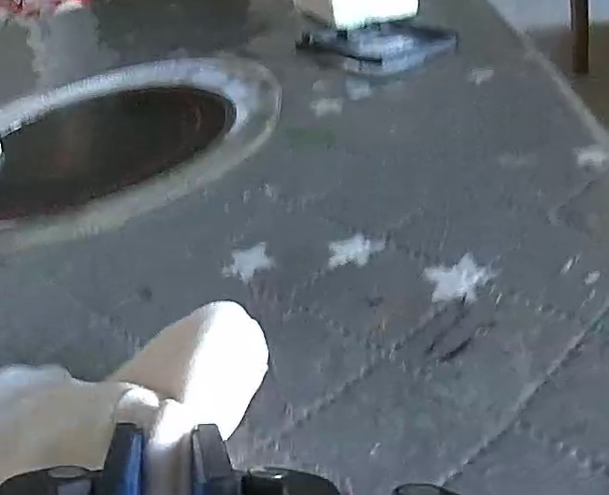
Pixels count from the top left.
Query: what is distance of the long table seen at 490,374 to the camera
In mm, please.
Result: 228 millimeters or so.
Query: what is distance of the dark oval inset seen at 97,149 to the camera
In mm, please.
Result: 463 millimeters or so.
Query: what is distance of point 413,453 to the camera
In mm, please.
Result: 205 millimeters or so.
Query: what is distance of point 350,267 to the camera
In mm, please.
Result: 293 millimeters or so.
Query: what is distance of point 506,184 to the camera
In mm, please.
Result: 332 millimeters or so.
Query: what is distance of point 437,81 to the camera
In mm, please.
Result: 458 millimeters or so.
